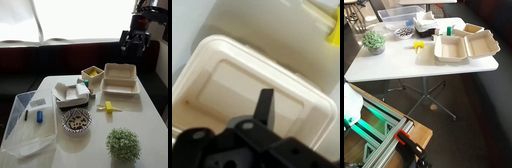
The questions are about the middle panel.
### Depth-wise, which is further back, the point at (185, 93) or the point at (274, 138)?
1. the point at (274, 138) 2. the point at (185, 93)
2. the point at (185, 93)

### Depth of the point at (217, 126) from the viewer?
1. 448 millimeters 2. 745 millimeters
1. 448 millimeters

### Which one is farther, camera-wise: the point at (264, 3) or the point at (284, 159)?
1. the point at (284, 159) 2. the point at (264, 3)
2. the point at (264, 3)

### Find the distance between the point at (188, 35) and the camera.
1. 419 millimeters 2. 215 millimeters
1. 419 millimeters

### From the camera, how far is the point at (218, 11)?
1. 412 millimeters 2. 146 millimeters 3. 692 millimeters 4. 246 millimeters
1. 412 millimeters

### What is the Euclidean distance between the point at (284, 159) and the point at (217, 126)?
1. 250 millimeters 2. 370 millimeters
2. 370 millimeters

